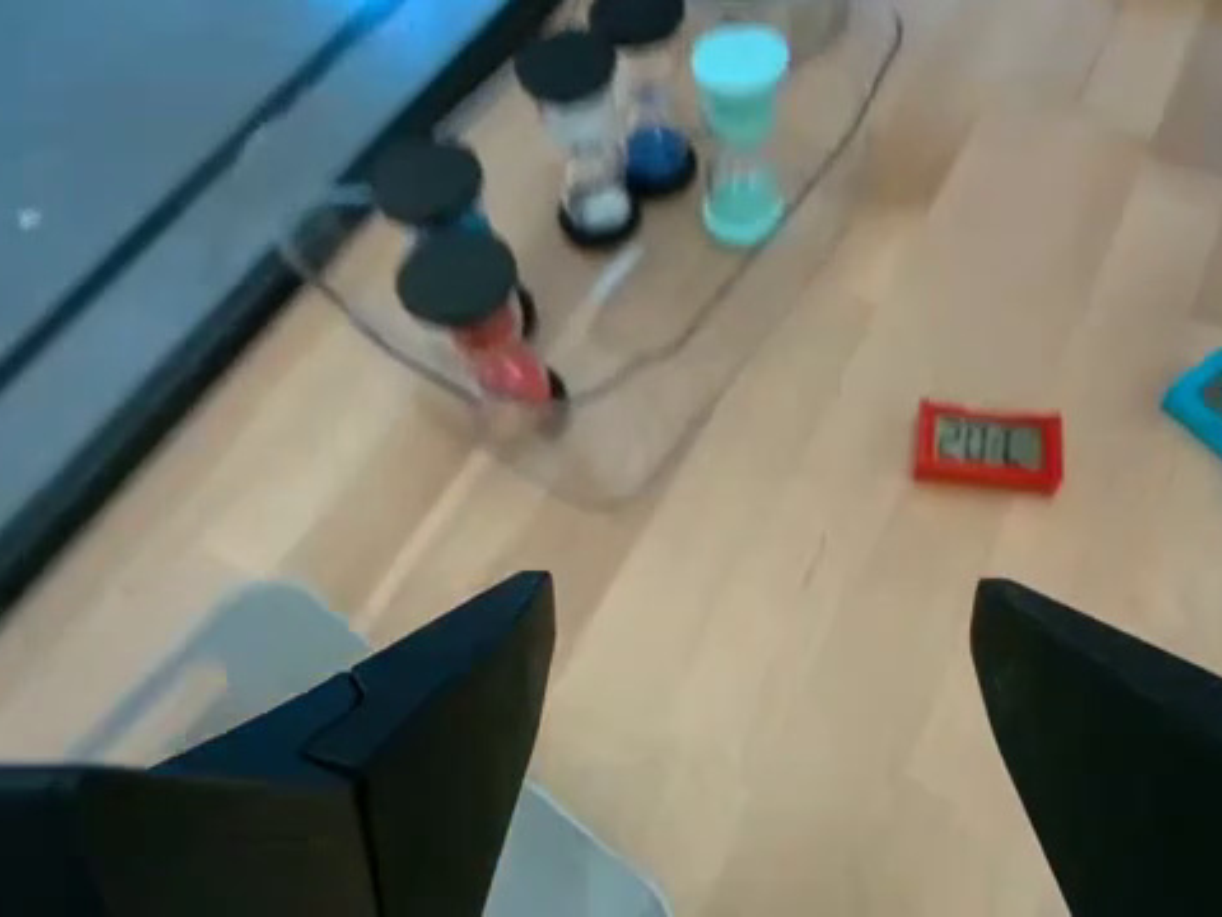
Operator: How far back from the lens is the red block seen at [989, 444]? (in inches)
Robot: About 14.4 in.
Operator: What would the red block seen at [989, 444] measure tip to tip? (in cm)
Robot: About 6.3 cm.
